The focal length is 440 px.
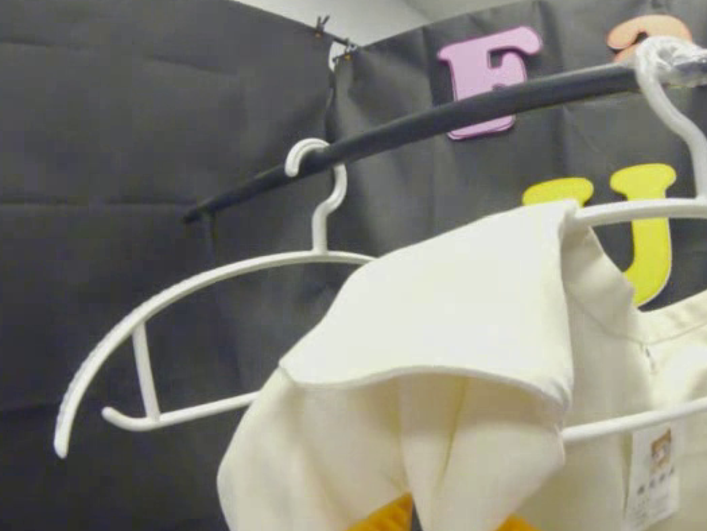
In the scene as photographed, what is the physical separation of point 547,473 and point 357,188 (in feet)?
3.726

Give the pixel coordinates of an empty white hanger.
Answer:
(147, 372)

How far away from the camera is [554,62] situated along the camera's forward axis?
0.916 meters

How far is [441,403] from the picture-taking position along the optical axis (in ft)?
0.378

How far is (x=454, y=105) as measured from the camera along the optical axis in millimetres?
247

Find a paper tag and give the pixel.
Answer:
(653, 476)

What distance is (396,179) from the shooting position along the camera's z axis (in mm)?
1125

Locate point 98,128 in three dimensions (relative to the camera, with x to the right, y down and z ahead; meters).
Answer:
(-0.590, -0.345, 0.804)

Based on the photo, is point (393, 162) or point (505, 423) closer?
point (505, 423)

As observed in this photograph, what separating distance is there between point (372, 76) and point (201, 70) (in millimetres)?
550

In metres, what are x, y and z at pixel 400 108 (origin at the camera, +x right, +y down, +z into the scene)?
(0.123, -0.524, 1.183)

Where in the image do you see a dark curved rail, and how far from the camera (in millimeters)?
(515, 99), 219 millimeters

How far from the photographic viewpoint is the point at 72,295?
71.7 centimetres

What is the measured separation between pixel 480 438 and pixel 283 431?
68 millimetres

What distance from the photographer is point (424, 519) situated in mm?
101

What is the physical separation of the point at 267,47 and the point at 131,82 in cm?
49.9

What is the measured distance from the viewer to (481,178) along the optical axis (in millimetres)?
993

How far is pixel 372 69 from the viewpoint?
1.277 meters

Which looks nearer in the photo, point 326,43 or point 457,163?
point 457,163

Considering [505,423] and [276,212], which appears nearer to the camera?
[505,423]
